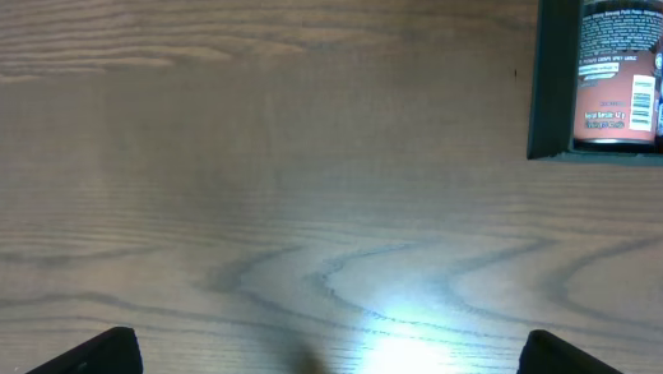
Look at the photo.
<question>Depth to the surface at <343, 156>, please. Tell me briefly.</question>
<answer>Estimated at 0.385 m.</answer>
<question>If I'm looking through this camera, how far away is the surface at <343, 82>? Tell me briefly.</question>
<answer>Close to 0.384 m.</answer>
<question>depth of the surface at <160, 308>
Tell me briefly.</question>
<answer>I'd estimate 0.419 m.</answer>
<question>Checking: how far is the surface at <576, 296> from my camera right now? Tell me briefly.</question>
<answer>The depth is 0.353 m.</answer>
<question>From this vantage point, how far off is the surface at <476, 41>? Tell me briefly.</question>
<answer>Roughly 0.364 m.</answer>
<question>At what distance from the camera does the surface at <437, 73> appear? Tell me briefly.</question>
<answer>The depth is 0.370 m.</answer>
